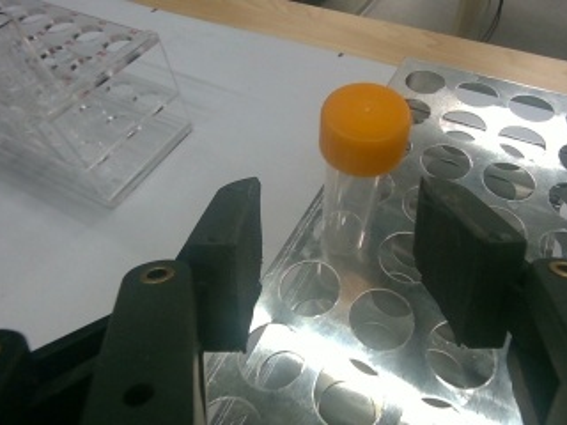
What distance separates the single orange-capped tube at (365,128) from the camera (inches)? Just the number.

3.3

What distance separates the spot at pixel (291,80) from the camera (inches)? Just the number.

12.0

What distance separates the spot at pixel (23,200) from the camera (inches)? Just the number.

10.0

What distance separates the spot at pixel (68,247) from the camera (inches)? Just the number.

9.1

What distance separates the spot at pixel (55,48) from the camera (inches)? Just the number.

8.7

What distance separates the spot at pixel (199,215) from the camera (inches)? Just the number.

9.2

